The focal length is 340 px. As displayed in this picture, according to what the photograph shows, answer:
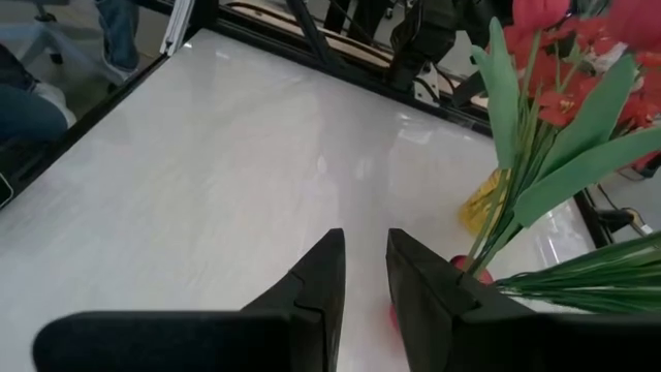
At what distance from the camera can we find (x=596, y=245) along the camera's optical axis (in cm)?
53.9

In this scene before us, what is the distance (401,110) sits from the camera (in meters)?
0.611

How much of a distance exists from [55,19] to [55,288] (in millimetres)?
1819

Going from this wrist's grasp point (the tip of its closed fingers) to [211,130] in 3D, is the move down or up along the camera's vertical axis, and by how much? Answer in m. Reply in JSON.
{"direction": "up", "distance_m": 0.093}

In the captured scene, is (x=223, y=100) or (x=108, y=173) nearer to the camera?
(x=108, y=173)

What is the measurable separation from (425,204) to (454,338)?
0.426 metres

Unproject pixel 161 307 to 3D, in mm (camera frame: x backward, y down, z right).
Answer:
(-282, 103, -148)

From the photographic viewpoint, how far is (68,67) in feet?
5.027

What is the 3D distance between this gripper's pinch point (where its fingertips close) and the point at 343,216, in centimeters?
30.5

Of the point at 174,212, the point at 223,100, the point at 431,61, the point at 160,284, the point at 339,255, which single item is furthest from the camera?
the point at 431,61

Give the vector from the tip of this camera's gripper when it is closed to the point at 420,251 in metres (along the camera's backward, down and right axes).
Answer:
(0.023, -0.002, 0.012)

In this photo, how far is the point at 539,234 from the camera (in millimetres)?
513

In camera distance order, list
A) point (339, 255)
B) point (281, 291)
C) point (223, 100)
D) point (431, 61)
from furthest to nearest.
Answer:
point (431, 61), point (223, 100), point (339, 255), point (281, 291)

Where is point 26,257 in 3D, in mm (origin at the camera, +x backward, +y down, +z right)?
(-273, 58, -257)

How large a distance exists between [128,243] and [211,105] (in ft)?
0.753

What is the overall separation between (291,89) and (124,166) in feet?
0.929

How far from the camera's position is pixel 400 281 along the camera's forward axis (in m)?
0.093

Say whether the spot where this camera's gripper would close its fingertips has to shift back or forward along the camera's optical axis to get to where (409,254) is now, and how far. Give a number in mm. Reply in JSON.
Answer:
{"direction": "back", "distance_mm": 23}

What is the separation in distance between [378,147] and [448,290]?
0.468 m

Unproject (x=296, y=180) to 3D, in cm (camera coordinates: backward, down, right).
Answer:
(-42.9, -0.9, -4.8)

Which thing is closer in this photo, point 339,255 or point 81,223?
point 339,255

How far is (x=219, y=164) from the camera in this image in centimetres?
40.5

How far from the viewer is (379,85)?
611 millimetres

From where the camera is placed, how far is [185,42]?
535mm

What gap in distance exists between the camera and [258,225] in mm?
367

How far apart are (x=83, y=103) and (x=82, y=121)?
135.8 centimetres
